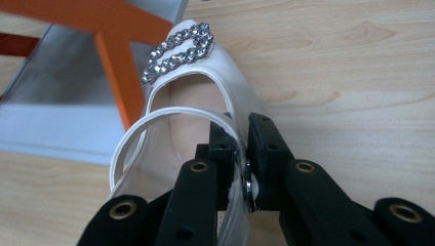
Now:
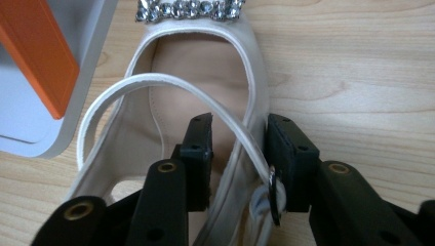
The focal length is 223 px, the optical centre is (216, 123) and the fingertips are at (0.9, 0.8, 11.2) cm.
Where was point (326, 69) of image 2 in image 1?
[322, 85]
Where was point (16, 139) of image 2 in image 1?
[99, 154]
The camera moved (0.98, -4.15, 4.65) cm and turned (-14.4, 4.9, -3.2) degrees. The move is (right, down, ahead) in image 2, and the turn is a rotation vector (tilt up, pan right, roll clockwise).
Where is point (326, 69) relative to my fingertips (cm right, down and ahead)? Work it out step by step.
In image 1: (322, 85)
Lens distortion: small
Without the rotation = (322, 85) rotated by (14.4, -4.9, 3.2) degrees = (310, 32)
Disparity in y = 32 - 69 = -37 px
Pixels from centre = 32 - 123 = -91 px
Depth = (focal length · move down - pixels from centre · move ahead) / disparity = (223 · (-4.15) - (-91) · 4.65) / (-37) = (-925.45 - (-423.15)) / (-37) = -502.3 / (-37) = 13.6 cm
Right of the camera = (x - centre x) · depth / focal length = (326 - 216) · 13.6 / 223 = 6.7 cm
Down from the camera = (y - centre y) · depth / focal length = (69 - 123) · 13.6 / 223 = -3.3 cm
Offset = (right, down, depth) - fingertips = (6.7, -3.3, 13.6) - (0.9, 0.8, 11.2) = (5.8, -4.1, 2.4) cm
Would closing now pinch that exact spot? no
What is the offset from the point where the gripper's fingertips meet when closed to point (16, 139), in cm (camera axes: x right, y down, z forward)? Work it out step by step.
In image 1: (99, 154)
Lens distortion: small
Without the rotation = (99, 154) rotated by (14.4, -4.9, 3.2) degrees = (73, 90)
Disparity in x = 73 - 16 = 57 px
Pixels from centre = 73 - 216 = -143 px
Depth = (focal length · move right - pixels from centre · move ahead) / disparity = (223 · 0.98 - (-143) · 4.65) / 57 = (218.54 - (-664.95)) / 57 = 883.49 / 57 = 15.5 cm
Right of the camera = (x - centre x) · depth / focal length = (16 - 216) · 15.5 / 223 = -13.9 cm
Down from the camera = (y - centre y) · depth / focal length = (139 - 123) · 15.5 / 223 = 1.1 cm
Offset = (right, down, depth) - fingertips = (-13.9, 1.1, 15.5) - (0.9, 0.8, 11.2) = (-14.8, 0.3, 4.3) cm
Would closing now pinch that exact spot? no
